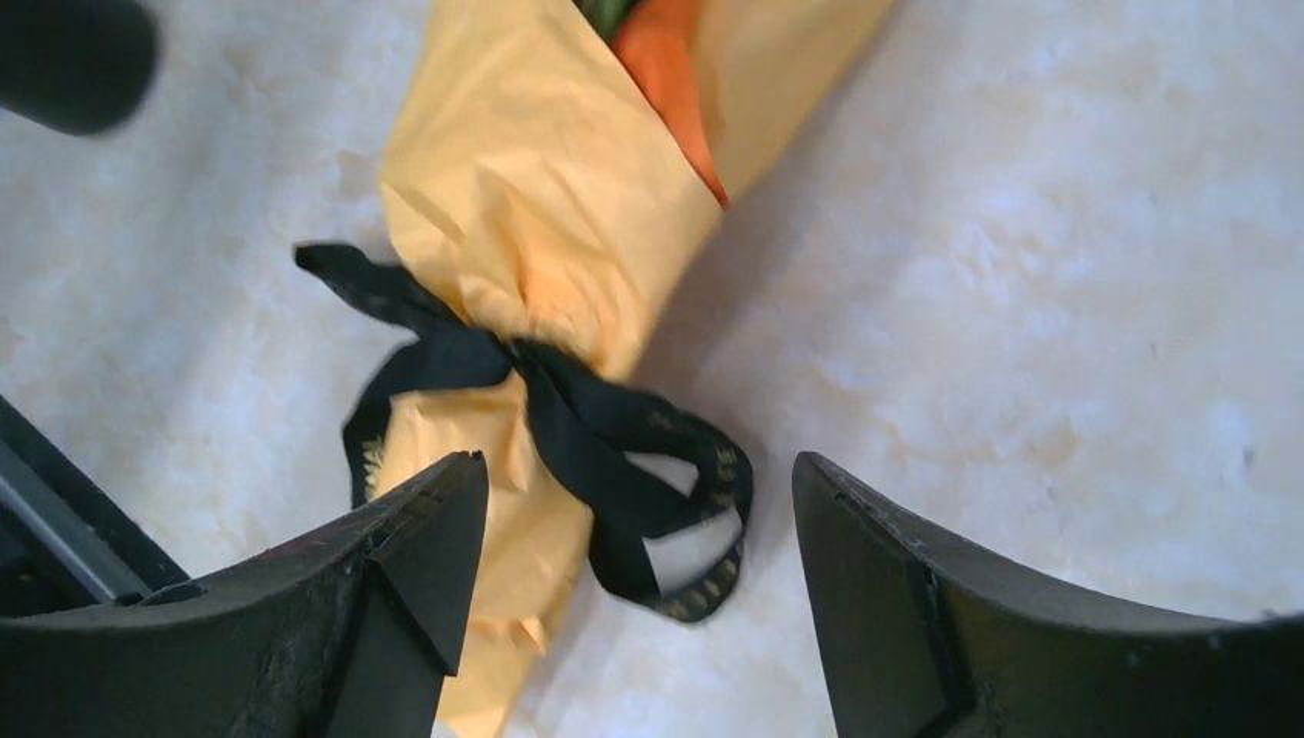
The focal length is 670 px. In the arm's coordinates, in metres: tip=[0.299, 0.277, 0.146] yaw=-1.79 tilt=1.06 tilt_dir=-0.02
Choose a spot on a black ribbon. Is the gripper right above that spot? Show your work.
Black ribbon: pixel (600, 422)
Going straight down, the gripper lands at: (732, 470)
Error right in the image ≈ -0.040 m
Error up in the image ≈ 0.017 m
Image right, in the arm's axes = (cos(yaw), sin(yaw)) = (cos(-1.79), sin(-1.79)) = (-0.217, -0.976)
Image up, in the arm's axes = (-sin(yaw), cos(yaw)) = (0.976, -0.217)
Move = error right · image right + error up · image up = -0.040 · (-0.217, -0.976) + 0.017 · (0.976, -0.217) = (0.025, 0.035) m
New position = tip + move = (0.299, 0.277) + (0.025, 0.035) = (0.324, 0.312) m
Distance to move = √(0.025² + 0.035²) = 0.043 m
Lined up (within 0.02 m)? 0.043 ≥ 0.02, so no
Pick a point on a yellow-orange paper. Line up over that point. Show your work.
Yellow-orange paper: pixel (554, 208)
Going straight down, the gripper lands at: (732, 470)
Error right in the image ≈ -0.043 m
Error up in the image ≈ 0.082 m
Image right, in the arm's axes = (cos(yaw), sin(yaw)) = (cos(-1.79), sin(-1.79)) = (-0.217, -0.976)
Image up, in the arm's axes = (-sin(yaw), cos(yaw)) = (0.976, -0.217)
Move = error right · image right + error up · image up = -0.043 · (-0.217, -0.976) + 0.082 · (0.976, -0.217) = (0.089, 0.024) m
New position = tip + move = (0.299, 0.277) + (0.089, 0.024) = (0.388, 0.301) m
Distance to move = √(0.089² + 0.024²) = 0.092 m
Lined up to begin with (within 0.02 m)? 0.092 ≥ 0.02, so no
